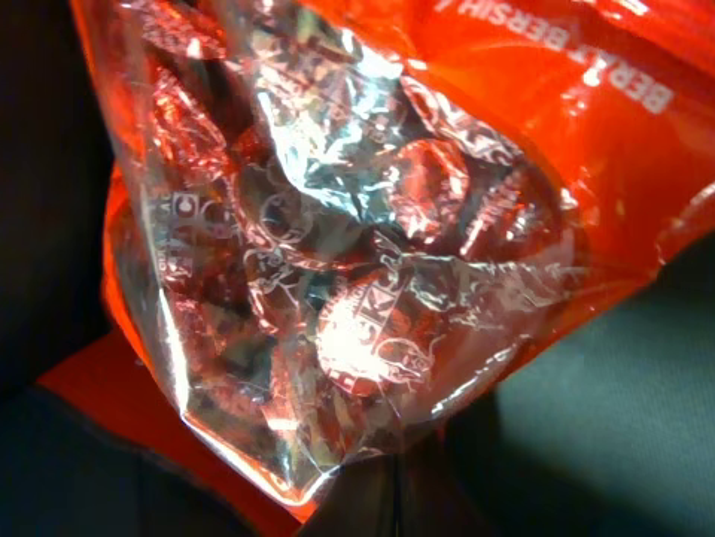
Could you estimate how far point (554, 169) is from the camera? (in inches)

Approximately 2.5 in

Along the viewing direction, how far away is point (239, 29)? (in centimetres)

Approximately 7.4 cm

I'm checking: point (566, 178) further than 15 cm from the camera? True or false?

False

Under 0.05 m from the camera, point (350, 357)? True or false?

False

